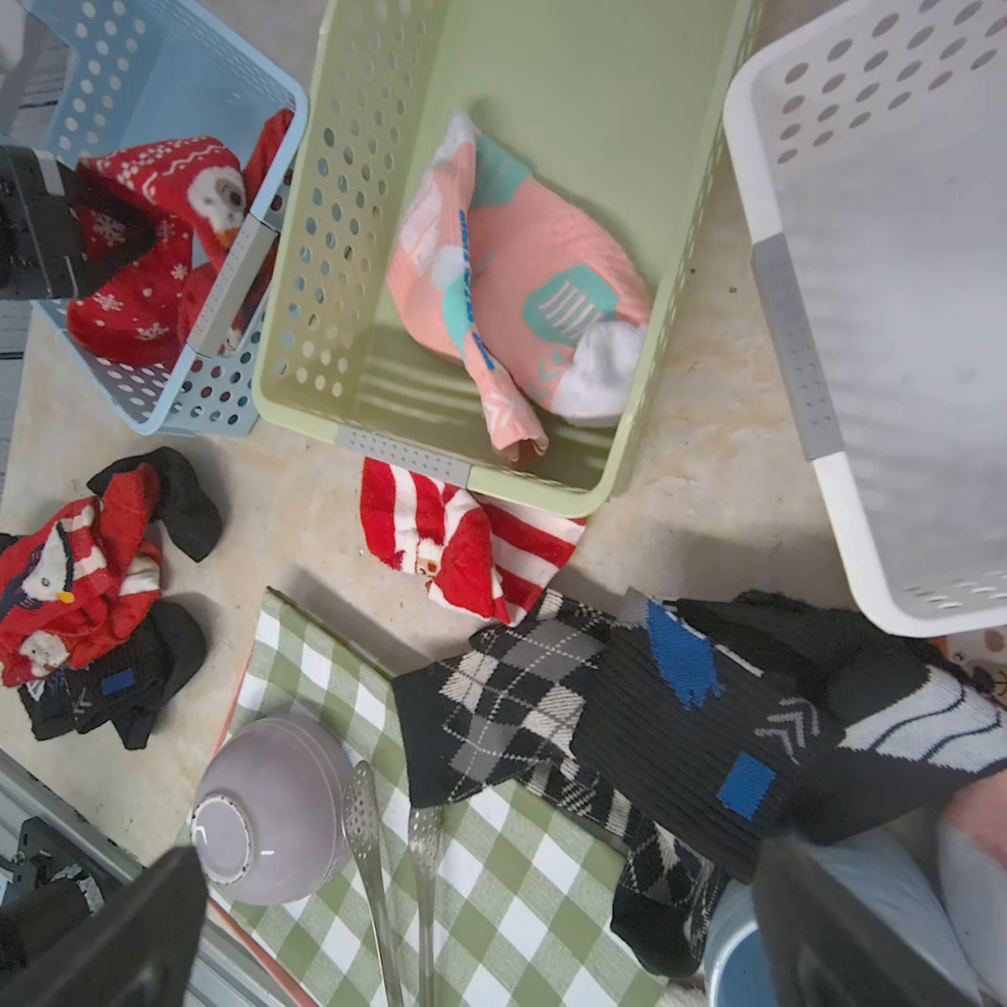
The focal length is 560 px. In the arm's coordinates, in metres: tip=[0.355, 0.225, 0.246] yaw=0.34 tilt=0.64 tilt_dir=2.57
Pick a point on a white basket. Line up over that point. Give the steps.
White basket: at (997, 305)
Where the gripper would land: (646, 670)
Error right in the picture ≈ 0.139 m
Error up in the picture ≈ 0.150 m
Picture right, in the arm's axes = (cos(yaw), sin(yaw)) = (cos(0.34), sin(0.34)) = (0.943, 0.333)
Picture up, in the arm's axes = (-sin(yaw), cos(yaw)) = (-0.333, 0.943)
Move = error right × picture right + error up × picture up = 0.139 × (0.943, 0.333) + 0.150 × (-0.333, 0.943) = (0.081, 0.188) m
New position = tip + move = (0.355, 0.225) + (0.081, 0.188) = (0.436, 0.413) m
Distance to move = √(0.081² + 0.188²) = 0.205 m
Already lined up (within 0.02 m)? 0.205 ≥ 0.02, so no
